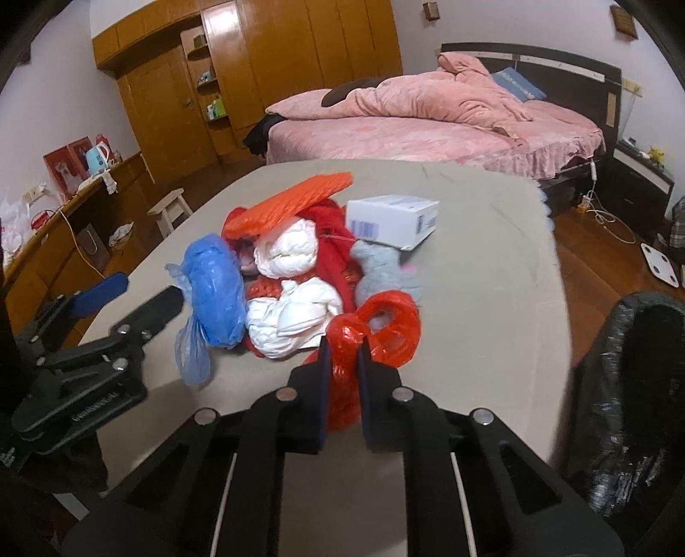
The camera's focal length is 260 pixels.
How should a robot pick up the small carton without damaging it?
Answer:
Grip opposite sides gently, without crushing it.
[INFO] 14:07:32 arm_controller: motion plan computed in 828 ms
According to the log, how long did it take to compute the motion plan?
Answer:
828 ms
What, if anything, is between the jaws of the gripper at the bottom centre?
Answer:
A red plastic bag is between the jaws.
Check whether the spot at [341, 351] lies at a greater depth than the white box located at [392, 220]. True or false?
Answer:
False
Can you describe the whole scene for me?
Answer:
A robot's black grippers reach over a table in a bedroom, where a pile of bags, cloth-like items and a carton sits. Behind it are a bed with pink bedding and tall wooden cabinets. A bin lined with a black bag stands to the right.
I want to know how far the white box located at [392, 220] is from the orange ridged sheet located at [290, 202]. (Unit: millimeters)
Answer:
87 mm
Is the orange ridged sheet located at [290, 202] at less than 300 mm from the camera? True or false?
Answer:
True
